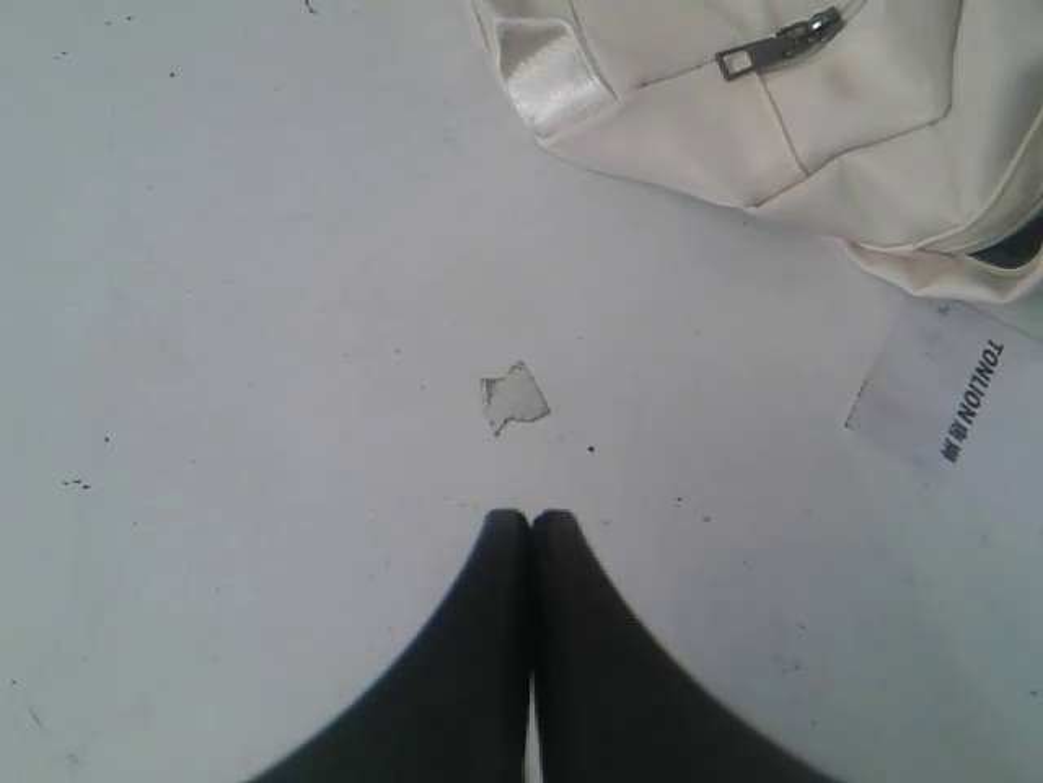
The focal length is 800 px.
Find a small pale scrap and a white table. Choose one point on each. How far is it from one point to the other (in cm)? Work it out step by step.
Small pale scrap: at (517, 397), depth ~ 27.6 cm
White table: at (198, 245), depth ~ 30.3 cm
Gap across the image ~ 13.2 cm
Depth gap = 30.3 - 27.6 = 2.7 cm
Total distance = sqrt(gap across the image**2 + depth gap**2) = sqrt(13.2**2 + 2.7**2) = 13.5 cm
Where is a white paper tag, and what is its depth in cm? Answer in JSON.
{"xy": [946, 400], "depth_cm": 27.6}
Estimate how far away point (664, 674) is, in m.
0.075
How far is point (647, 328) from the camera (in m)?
0.289
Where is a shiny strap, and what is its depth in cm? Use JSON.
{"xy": [546, 74], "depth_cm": 29.6}
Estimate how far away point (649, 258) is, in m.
0.302
